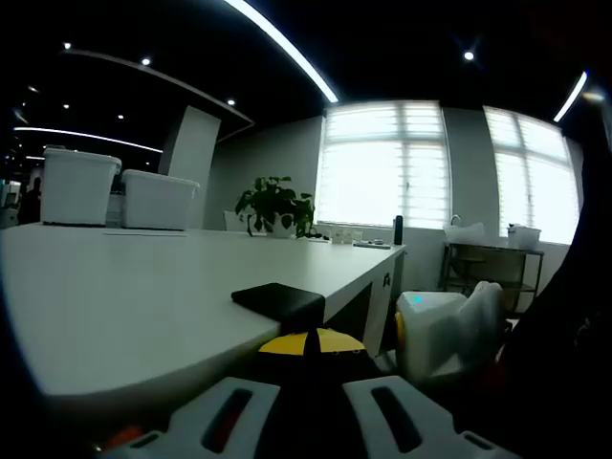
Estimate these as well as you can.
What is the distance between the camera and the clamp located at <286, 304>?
13 centimetres
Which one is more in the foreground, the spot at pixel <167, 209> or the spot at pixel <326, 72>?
The spot at pixel <167, 209>
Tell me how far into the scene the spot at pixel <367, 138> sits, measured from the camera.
241 centimetres
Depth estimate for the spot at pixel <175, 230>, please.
80 centimetres
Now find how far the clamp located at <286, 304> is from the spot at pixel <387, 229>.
223 centimetres
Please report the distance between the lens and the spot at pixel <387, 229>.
218 centimetres
